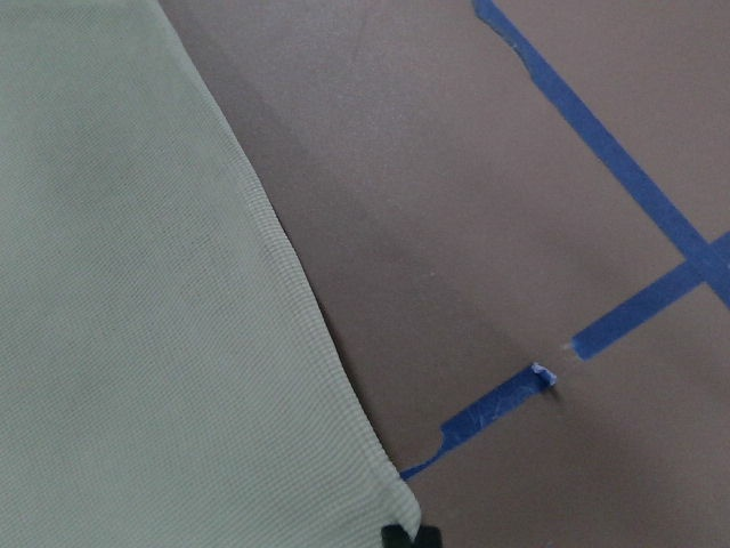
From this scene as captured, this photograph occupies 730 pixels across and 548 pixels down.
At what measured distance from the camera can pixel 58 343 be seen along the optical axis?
236 mm

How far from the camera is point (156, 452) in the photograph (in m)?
0.214

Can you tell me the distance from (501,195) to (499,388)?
0.256 feet

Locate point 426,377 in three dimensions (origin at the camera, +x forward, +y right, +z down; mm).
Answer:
(208, 24, 42)

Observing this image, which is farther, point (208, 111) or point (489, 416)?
point (208, 111)

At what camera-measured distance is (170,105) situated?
0.843 ft

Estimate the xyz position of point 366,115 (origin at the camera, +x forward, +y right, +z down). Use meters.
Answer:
(0.237, 0.000, -0.070)

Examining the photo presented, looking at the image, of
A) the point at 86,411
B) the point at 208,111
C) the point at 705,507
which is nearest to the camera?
the point at 705,507

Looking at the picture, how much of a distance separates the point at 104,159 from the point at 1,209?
6.0cm

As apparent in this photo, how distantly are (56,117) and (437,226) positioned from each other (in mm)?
202

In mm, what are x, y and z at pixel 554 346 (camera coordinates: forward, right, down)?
(202, 72, 28)

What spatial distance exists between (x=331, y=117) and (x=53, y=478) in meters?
0.197

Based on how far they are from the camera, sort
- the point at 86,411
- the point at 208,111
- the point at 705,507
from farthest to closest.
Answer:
the point at 208,111
the point at 86,411
the point at 705,507

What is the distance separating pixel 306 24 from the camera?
0.830 feet

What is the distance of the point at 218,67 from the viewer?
25.7cm

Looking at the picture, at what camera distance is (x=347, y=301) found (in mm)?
221

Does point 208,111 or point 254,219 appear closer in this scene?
point 254,219

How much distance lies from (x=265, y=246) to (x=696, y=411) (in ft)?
0.582

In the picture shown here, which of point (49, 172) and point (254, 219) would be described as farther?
point (49, 172)

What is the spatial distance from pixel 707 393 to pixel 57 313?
27.0 cm

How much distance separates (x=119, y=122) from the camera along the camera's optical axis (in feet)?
0.849

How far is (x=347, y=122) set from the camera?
238 millimetres

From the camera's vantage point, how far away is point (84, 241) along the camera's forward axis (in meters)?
0.247
